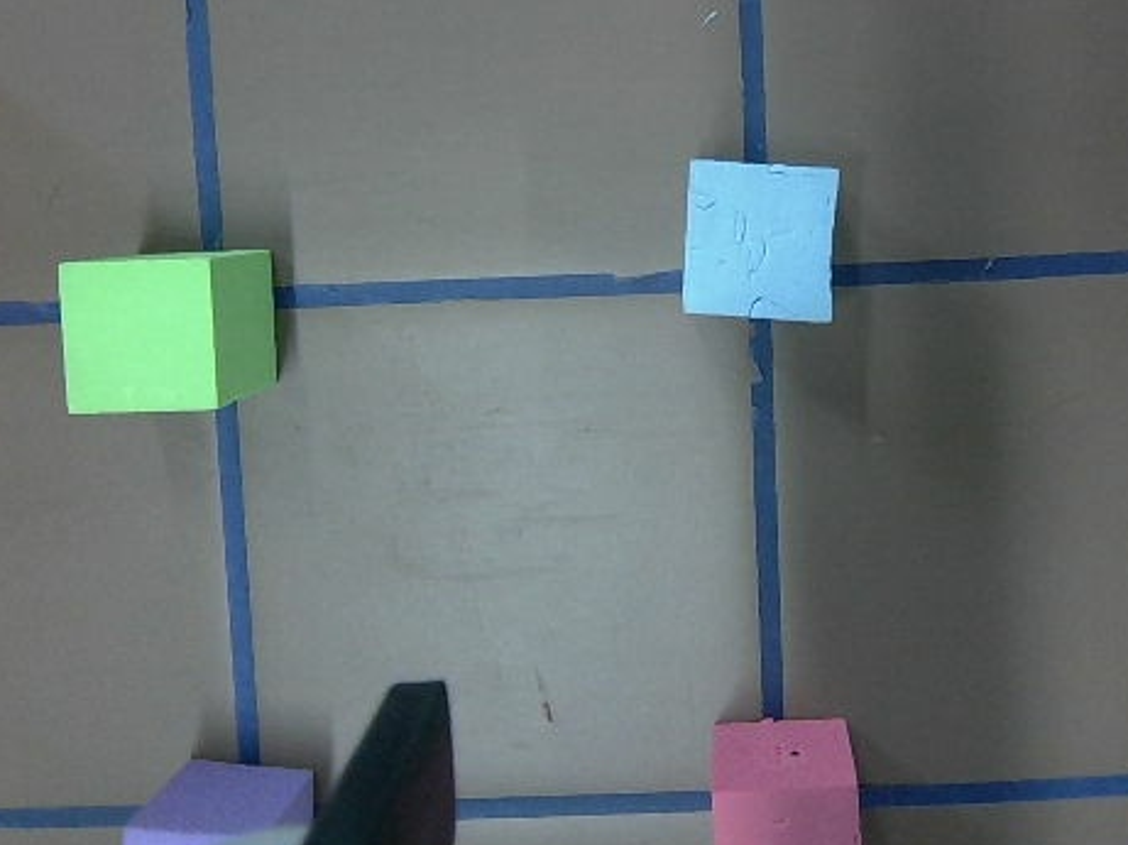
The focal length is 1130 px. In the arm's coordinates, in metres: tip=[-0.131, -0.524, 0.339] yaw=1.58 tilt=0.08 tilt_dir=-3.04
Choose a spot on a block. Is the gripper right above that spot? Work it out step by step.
Block: pixel (165, 331)
Going straight down, the gripper lands at: (742, 398)
Offset right in the picture ≈ -0.232 m
Offset up in the picture ≈ 0.037 m
Picture right, in the arm's axes = (cos(yaw), sin(yaw)) = (cos(1.58), sin(1.58)) = (-0.009, 1.000)
Picture up, in the arm's axes = (-sin(yaw), cos(yaw)) = (-1.000, -0.009)
Move = offset right × picture right + offset up × picture up = -0.232 × (-0.009, 1.000) + 0.037 × (-1.000, -0.009) = (-0.035, -0.232) m
Goal = tip + move = (-0.131, -0.524) + (-0.035, -0.232) = (-0.166, -0.756) m
Length of the move = √((-0.035)² + (-0.232)²) = 0.235 m
Lined up (within 0.02 m)? 0.235 ≥ 0.02, so no
